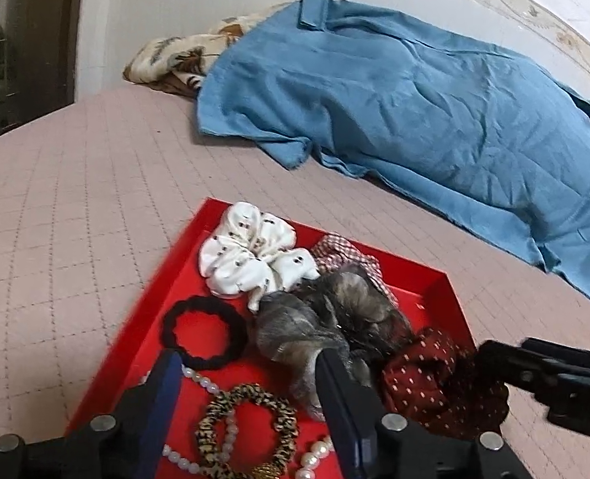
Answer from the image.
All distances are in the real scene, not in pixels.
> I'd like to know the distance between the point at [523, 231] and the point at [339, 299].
About 54.3 cm apart.
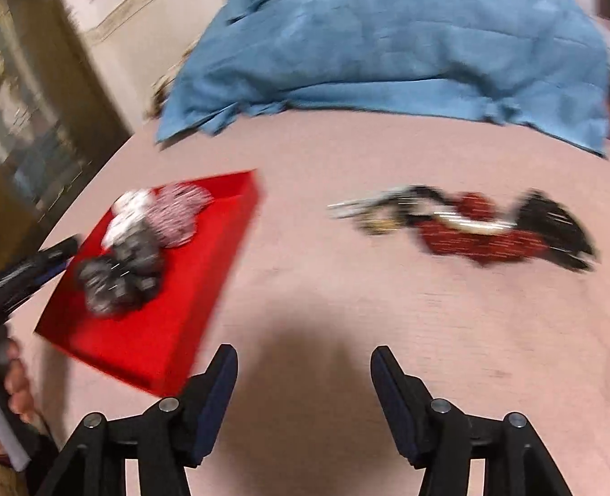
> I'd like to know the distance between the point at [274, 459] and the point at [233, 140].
About 45.8 cm apart.
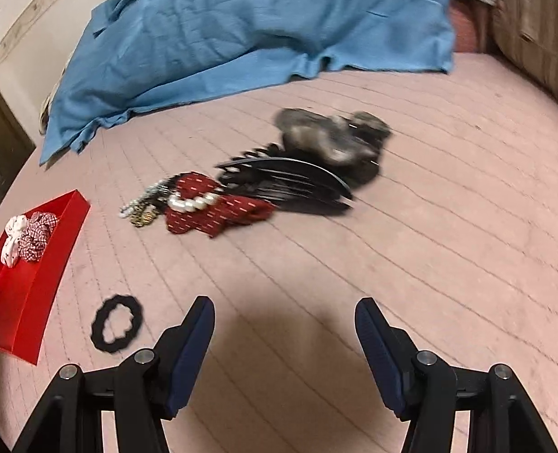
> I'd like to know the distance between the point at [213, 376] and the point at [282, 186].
About 14.7 cm apart.
